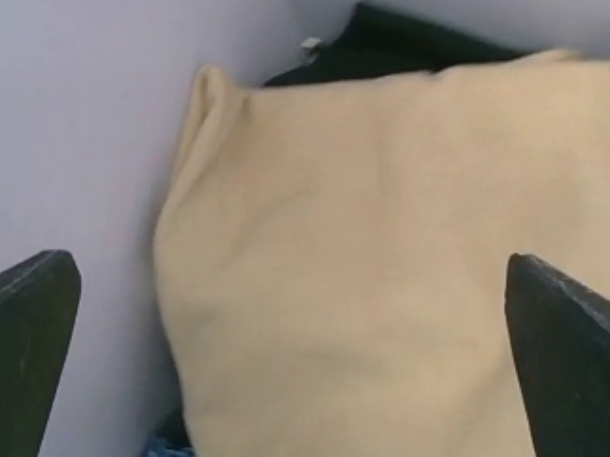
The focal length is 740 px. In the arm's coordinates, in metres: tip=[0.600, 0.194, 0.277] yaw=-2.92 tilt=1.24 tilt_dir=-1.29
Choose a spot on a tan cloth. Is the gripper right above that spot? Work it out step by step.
Tan cloth: pixel (344, 221)
Spot straight below the gripper: (380, 369)
Offset right in the picture ≈ -0.015 m
Offset up in the picture ≈ 0.069 m
Picture right, in the arm's axes = (cos(yaw), sin(yaw)) = (cos(-2.92), sin(-2.92)) = (-0.976, -0.220)
Picture up, in the arm's axes = (-sin(yaw), cos(yaw)) = (0.220, -0.976)
Move = offset right × picture right + offset up × picture up = -0.015 × (-0.976, -0.220) + 0.069 × (0.220, -0.976) = (0.030, -0.064) m
Goal = tip + move = (0.600, 0.194) + (0.030, -0.064) = (0.630, 0.130) m
Distance to move = √(0.030² + (-0.064)²) = 0.071 m
Lined up (within 0.02 m)? 0.071 ≥ 0.02, so no
